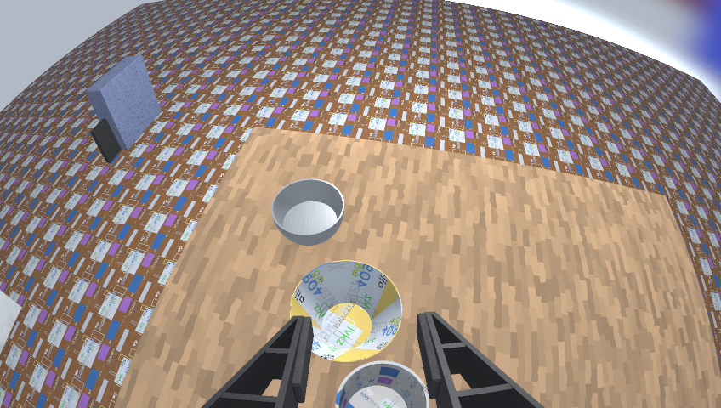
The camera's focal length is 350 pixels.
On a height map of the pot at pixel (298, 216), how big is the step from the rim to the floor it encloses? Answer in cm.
about 4.0 centimetres

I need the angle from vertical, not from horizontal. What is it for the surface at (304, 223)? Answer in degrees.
about 90°

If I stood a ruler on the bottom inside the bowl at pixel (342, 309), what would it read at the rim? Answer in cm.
about 5.6 centimetres

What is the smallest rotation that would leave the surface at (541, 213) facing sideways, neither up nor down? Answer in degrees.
about 90°

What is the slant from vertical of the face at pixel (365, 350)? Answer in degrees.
about 29°

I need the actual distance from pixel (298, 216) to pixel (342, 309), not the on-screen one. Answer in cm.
about 17.1 centimetres

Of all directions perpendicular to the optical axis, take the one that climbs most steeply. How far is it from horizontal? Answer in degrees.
about 41°

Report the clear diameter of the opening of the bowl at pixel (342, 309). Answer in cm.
about 12.6 centimetres

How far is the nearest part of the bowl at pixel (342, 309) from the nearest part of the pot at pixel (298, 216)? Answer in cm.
about 6.1 centimetres

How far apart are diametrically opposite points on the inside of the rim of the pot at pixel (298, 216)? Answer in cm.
about 10.2 centimetres

